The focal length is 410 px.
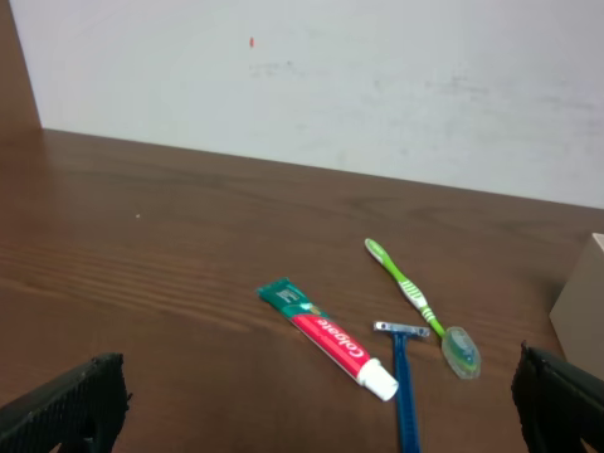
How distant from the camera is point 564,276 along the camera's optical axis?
42.8 cm

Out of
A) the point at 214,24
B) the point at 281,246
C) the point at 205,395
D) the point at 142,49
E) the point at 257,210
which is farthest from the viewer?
the point at 142,49

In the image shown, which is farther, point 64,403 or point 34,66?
point 34,66

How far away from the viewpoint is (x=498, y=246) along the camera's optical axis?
47.3 cm

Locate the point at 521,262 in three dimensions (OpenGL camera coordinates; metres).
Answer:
(0.245, -0.040, -0.447)

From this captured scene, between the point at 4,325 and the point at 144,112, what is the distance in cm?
41.1

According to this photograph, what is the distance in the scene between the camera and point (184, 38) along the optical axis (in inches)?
22.54

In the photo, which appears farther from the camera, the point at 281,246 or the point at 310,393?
the point at 281,246

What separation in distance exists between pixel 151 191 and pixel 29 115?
1.039ft

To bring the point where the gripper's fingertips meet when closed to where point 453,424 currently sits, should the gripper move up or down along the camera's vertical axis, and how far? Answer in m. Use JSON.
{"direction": "down", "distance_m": 0.098}

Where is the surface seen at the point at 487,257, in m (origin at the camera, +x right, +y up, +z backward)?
(0.207, -0.034, -0.449)

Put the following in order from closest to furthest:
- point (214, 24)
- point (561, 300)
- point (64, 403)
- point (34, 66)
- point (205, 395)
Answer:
point (64, 403) → point (205, 395) → point (561, 300) → point (214, 24) → point (34, 66)

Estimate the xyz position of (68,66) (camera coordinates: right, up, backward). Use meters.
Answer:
(-0.354, 0.244, -0.626)

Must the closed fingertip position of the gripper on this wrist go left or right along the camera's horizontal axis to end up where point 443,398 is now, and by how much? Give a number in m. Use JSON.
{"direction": "right", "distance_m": 0.099}

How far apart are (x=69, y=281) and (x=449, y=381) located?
1.084 feet

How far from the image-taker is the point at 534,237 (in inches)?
19.56

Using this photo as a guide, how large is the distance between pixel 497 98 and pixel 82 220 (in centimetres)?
53.6

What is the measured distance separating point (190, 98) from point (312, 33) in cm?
20.7

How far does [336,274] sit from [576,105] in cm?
40.6

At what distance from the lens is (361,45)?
0.535 meters

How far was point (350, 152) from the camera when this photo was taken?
61.3 centimetres

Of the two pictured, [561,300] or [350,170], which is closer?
[561,300]

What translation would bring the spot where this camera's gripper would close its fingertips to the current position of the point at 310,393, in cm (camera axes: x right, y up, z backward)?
(0.4, -8.2, -18.8)

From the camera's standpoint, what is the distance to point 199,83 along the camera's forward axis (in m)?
0.602

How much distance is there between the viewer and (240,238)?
1.467 feet

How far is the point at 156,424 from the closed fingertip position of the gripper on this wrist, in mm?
206

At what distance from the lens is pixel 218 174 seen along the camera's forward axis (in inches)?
23.07
